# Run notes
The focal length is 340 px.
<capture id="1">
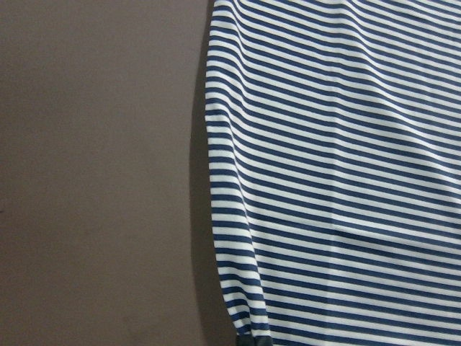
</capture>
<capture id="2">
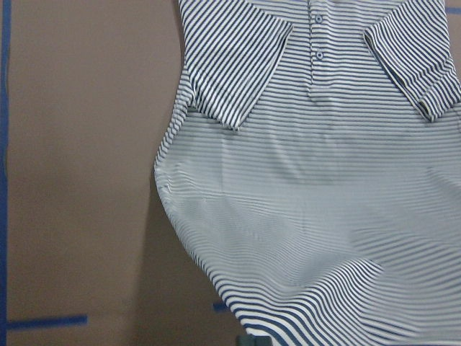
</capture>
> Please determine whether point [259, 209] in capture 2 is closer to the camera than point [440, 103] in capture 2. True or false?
True.
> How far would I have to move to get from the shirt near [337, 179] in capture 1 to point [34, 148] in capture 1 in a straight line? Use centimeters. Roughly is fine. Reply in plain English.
The vector from the shirt near [337, 179] in capture 1 to point [34, 148] in capture 1 has a length of 17 cm.
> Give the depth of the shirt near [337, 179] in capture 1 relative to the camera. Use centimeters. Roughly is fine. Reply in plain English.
The depth at the shirt near [337, 179] in capture 1 is 20 cm.
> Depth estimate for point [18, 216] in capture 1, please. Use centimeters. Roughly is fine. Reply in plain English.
From the look of it, point [18, 216] in capture 1 is 17 cm from the camera.
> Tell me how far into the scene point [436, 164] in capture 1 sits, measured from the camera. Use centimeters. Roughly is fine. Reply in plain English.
The distance from the camera to point [436, 164] in capture 1 is 22 cm.
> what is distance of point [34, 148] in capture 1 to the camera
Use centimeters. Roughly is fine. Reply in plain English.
Relative to the camera, point [34, 148] in capture 1 sits at a depth of 17 cm.
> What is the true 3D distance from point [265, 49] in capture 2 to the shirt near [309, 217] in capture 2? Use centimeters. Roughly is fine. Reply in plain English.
The vector from point [265, 49] in capture 2 to the shirt near [309, 217] in capture 2 has a length of 23 cm.
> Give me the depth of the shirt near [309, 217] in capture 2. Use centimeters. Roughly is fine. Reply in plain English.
The shirt near [309, 217] in capture 2 has a depth from the camera of 42 cm.
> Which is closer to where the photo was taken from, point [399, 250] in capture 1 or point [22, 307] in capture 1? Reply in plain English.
Weighing point [399, 250] in capture 1 against point [22, 307] in capture 1 for camera distance, the nearer is point [22, 307] in capture 1.
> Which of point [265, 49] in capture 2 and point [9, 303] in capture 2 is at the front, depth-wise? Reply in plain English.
Comparing point [265, 49] in capture 2 and point [9, 303] in capture 2, the smaller distance from the camera belongs to point [9, 303] in capture 2.
